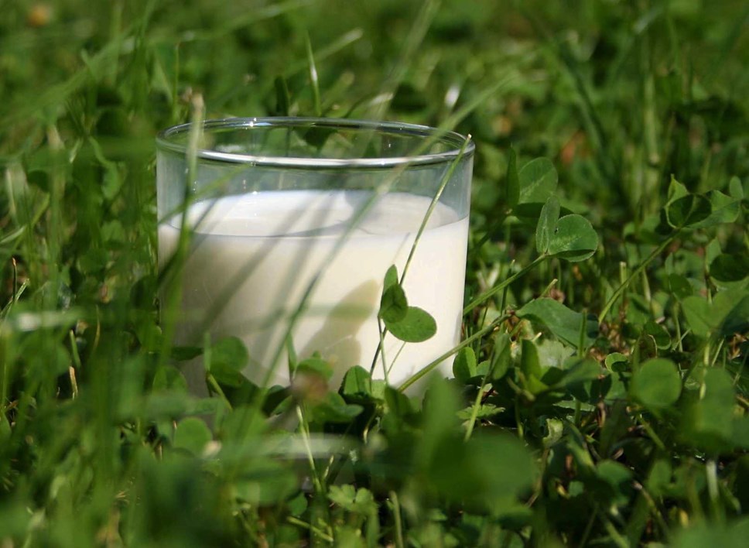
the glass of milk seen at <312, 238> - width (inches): 3.0
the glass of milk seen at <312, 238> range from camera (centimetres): 34.9
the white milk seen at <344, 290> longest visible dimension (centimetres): 7.4
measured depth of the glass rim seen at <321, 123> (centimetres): 40.7
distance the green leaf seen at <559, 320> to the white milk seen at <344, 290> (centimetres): 5.5
